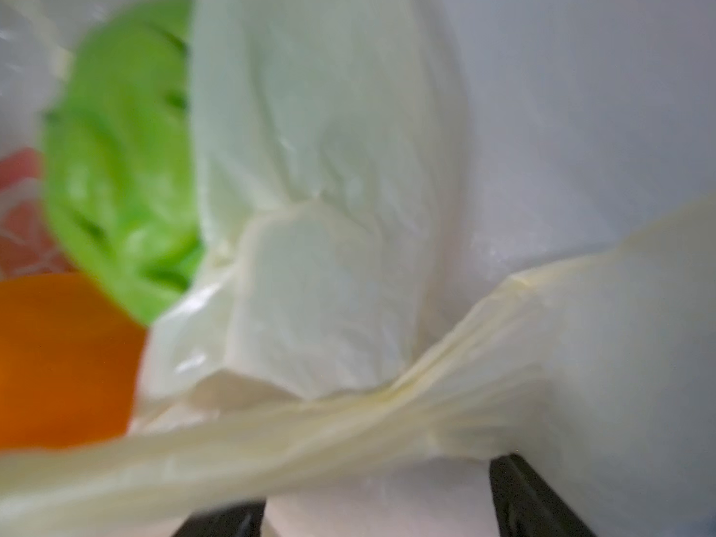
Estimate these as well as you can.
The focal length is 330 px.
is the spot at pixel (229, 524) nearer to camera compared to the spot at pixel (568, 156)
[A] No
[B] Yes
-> B
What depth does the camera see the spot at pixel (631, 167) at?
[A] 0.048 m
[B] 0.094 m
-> B
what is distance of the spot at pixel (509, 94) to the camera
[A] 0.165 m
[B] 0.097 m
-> B
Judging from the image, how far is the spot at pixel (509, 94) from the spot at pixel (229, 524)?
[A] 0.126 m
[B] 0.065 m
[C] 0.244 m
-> A
